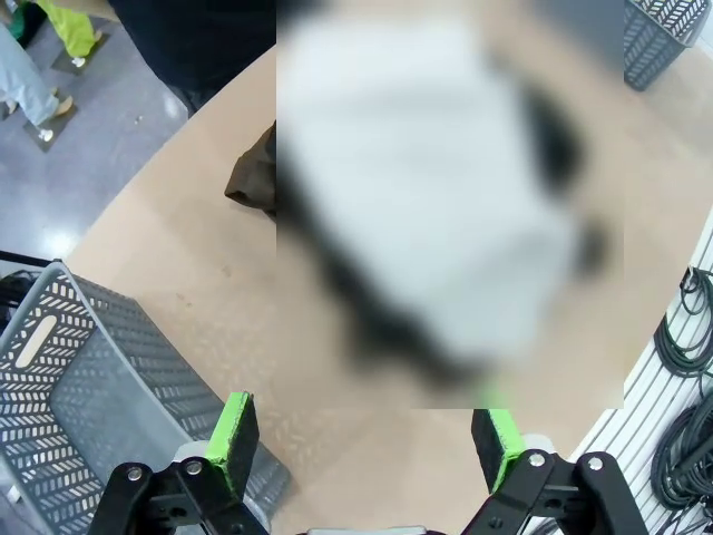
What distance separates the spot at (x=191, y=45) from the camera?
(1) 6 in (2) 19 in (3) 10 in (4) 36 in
(2) 19 in

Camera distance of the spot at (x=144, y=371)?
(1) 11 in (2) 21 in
(1) 11 in

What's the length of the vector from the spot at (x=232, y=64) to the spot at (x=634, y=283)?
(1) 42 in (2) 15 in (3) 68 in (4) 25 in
(4) 25 in

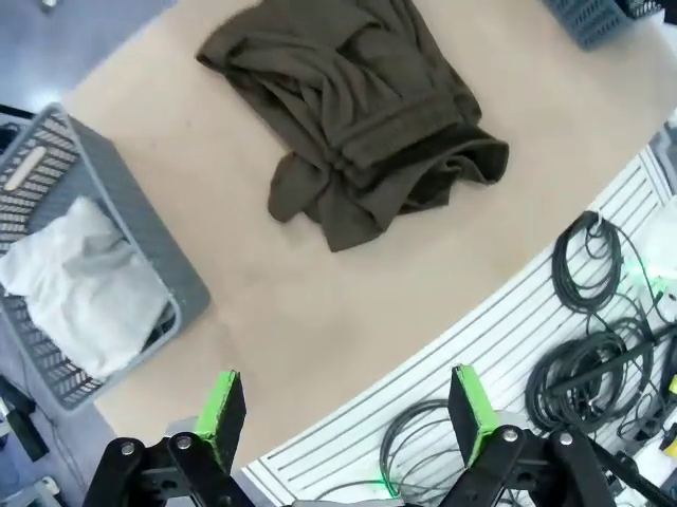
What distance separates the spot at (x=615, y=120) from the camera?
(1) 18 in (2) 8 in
(1) 18 in

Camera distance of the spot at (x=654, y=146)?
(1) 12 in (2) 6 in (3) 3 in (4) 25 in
(4) 25 in

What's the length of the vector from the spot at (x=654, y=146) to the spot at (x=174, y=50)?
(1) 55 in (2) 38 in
(2) 38 in

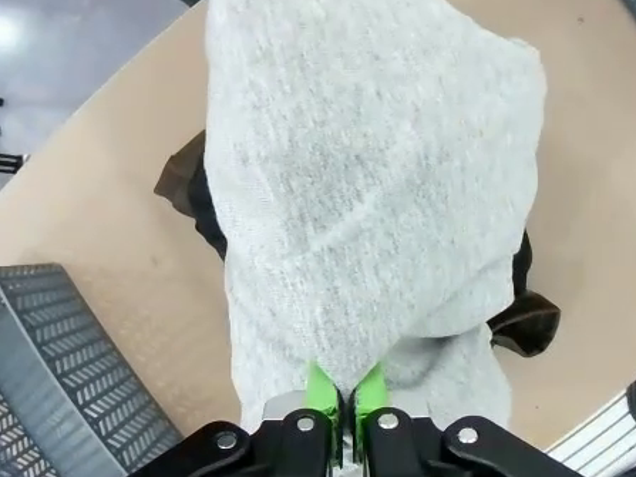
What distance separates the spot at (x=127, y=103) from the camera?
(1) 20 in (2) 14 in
(1) 20 in

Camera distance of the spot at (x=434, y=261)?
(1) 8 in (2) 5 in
(2) 5 in

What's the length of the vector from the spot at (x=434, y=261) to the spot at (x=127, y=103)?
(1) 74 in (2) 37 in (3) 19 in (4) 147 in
(3) 19 in

